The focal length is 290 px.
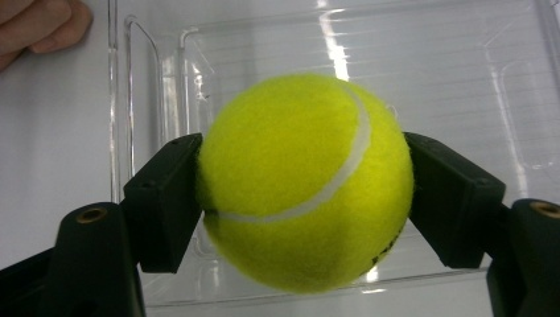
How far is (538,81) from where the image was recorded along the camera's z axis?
0.188 metres

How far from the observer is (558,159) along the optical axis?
179 mm

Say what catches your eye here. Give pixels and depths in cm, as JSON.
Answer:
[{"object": "tennis ball", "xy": [304, 181], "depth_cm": 6.7}]

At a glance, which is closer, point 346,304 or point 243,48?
point 346,304

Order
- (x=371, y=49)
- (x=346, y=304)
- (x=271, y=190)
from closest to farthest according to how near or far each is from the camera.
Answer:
1. (x=271, y=190)
2. (x=346, y=304)
3. (x=371, y=49)

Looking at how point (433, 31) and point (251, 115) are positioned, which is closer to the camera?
point (251, 115)

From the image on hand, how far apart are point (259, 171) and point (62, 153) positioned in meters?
0.183

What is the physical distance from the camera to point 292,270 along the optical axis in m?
0.070

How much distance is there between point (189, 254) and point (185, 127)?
3.15 inches

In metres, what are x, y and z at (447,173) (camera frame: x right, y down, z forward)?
(0.044, 0.004, 0.076)

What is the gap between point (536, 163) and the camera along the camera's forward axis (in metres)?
0.179

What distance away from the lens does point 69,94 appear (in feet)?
0.643

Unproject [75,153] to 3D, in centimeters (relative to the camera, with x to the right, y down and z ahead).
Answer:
(-13.5, -0.3, 18.9)

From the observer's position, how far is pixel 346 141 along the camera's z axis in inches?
2.71

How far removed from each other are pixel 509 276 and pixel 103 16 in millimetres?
262

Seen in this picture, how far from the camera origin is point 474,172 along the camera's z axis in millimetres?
72

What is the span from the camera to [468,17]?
0.641ft

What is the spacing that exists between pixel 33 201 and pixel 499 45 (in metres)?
0.325
